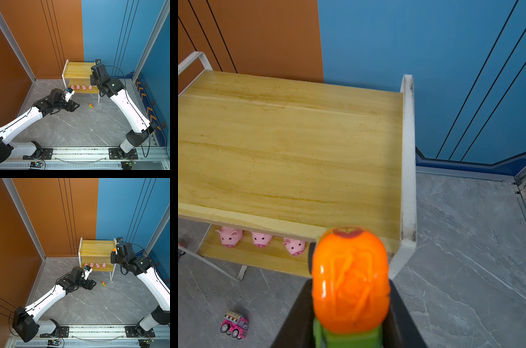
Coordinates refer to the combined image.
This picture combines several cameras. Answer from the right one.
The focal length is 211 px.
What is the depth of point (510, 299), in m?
0.443
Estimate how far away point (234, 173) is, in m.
0.206
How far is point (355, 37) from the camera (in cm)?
39.9
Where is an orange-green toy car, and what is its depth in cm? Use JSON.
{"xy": [349, 280], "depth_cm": 6.7}
